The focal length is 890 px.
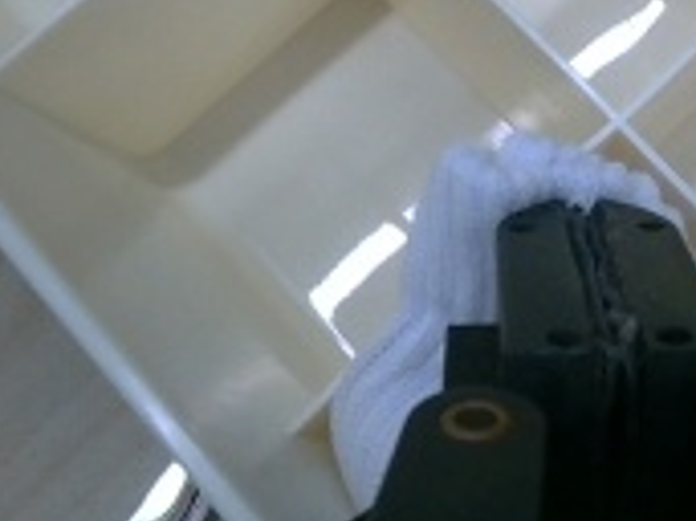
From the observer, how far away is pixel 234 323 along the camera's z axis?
0.151 metres

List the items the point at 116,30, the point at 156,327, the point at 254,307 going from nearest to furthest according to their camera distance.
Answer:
1. the point at 156,327
2. the point at 116,30
3. the point at 254,307

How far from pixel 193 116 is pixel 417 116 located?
0.041m

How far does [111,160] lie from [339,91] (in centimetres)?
4.1

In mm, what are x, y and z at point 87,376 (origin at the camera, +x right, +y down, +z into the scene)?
(-46, 21, 172)

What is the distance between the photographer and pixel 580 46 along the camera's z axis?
158 millimetres

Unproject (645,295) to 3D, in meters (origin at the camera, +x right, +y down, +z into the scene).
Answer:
(0.027, 0.003, 0.076)

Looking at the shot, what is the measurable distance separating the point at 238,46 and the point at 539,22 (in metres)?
0.055

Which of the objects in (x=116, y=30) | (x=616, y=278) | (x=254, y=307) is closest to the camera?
(x=616, y=278)

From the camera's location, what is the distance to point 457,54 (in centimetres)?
15.2

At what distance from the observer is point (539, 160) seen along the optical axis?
0.099m

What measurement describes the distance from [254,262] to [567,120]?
0.065m

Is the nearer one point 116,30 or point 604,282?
point 604,282

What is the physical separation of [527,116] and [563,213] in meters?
0.055

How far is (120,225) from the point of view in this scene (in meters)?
0.133

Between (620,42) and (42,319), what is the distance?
118 mm

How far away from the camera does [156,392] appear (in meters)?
0.088

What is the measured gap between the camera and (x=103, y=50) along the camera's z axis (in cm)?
13.9

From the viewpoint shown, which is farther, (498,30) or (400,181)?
(400,181)

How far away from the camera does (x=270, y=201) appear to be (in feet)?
0.546

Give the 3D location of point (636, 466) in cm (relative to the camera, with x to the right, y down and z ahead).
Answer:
(2.4, 1.7, 7.1)

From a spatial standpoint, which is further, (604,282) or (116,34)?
(116,34)

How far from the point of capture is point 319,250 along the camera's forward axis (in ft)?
0.535
